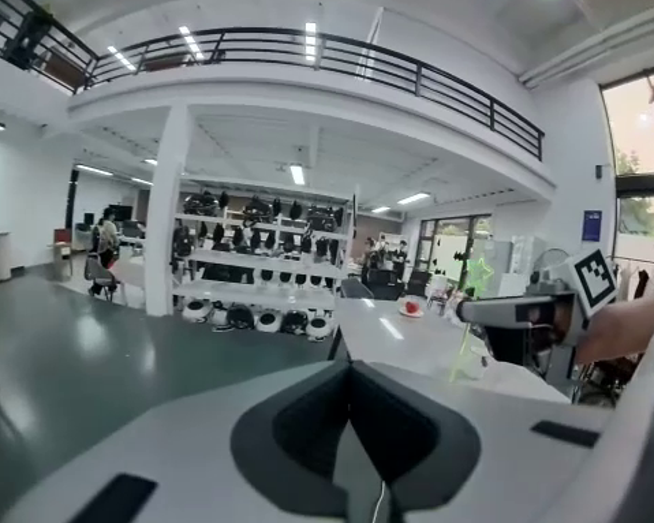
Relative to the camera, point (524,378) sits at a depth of 0.49 meters.
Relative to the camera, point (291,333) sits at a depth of 2.28 meters.
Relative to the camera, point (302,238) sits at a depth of 2.72 meters.
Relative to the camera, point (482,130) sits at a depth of 1.92 meters.
